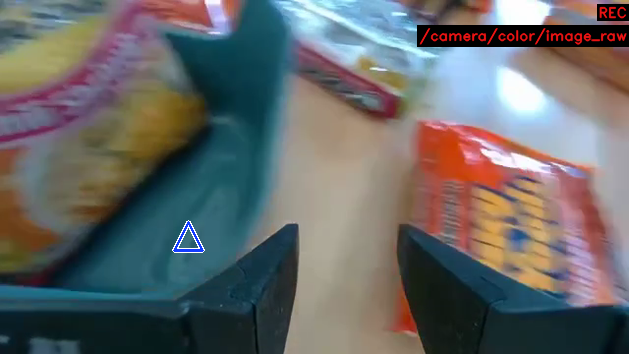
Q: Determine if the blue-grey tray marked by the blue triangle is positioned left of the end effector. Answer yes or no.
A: yes
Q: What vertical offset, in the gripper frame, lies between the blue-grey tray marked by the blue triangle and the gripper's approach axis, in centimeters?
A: down: 3.2 cm
